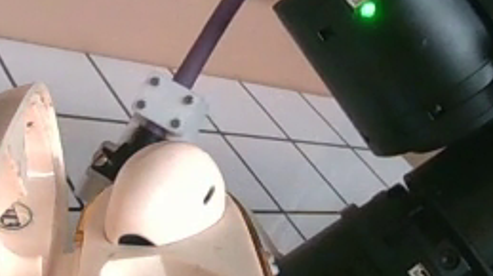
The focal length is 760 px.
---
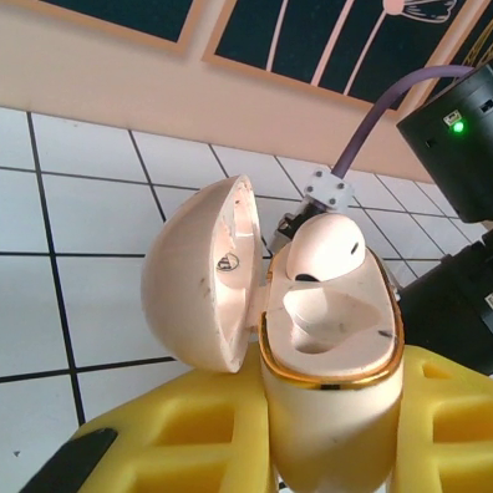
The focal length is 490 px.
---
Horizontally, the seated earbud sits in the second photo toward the right.
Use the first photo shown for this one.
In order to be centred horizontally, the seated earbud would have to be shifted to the right.
